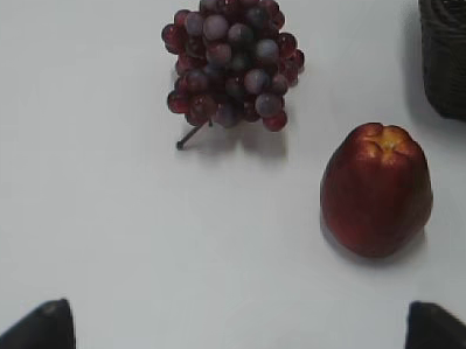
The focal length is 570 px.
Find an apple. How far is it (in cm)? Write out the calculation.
Pixel: (377, 195)
Opposite edges: (332, 234), (420, 146)
Span in pixels = √((420 - 332)² + (234 - 146)²) = 124 px
True span ≈ 7.7 cm
Depth = focal length · true span / span in pixels = 570 · 7.7 / 124 = 35.4 cm
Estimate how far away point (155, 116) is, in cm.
46.3
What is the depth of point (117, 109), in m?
0.466
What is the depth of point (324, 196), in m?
0.378
